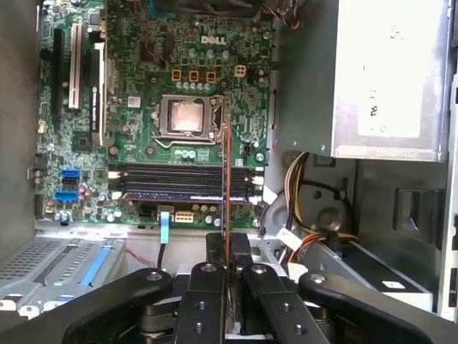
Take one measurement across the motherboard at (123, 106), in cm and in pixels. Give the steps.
Real size ≈ 24.3 cm
Edges: (39, 103), (267, 113)
Size in pixels = √((267 − 39)² + (113 − 103)²) = 228 px
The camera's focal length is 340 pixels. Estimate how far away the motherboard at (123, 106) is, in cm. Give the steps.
Depth = focal length × real size ÷ size in pixels = 340 × 24.3 ÷ 228 = 36.2 cm
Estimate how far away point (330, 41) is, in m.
0.24
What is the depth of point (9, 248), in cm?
31.2
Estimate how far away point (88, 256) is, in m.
0.32
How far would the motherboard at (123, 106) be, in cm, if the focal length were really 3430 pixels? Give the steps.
Depth = focal length × real size ÷ size in pixels = 3430 × 24.3 ÷ 228 = 365.6 cm
